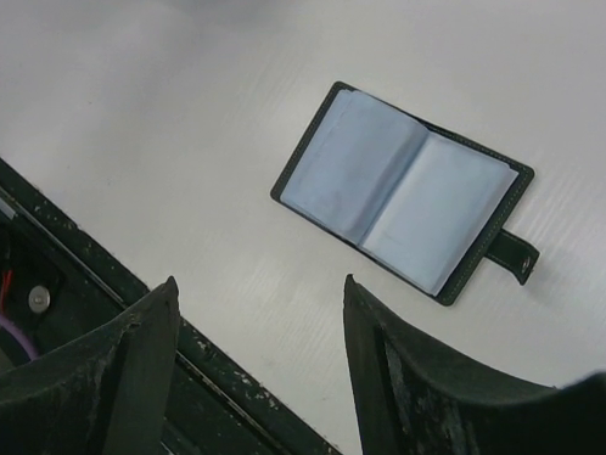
> Need depth of the spot at (196, 235) from the camera.
~16.0 inches.
> Need depth of the spot at (383, 28) from the camera.
~14.3 inches.
> Need depth of the spot at (270, 55) from the camera.
~15.8 inches.
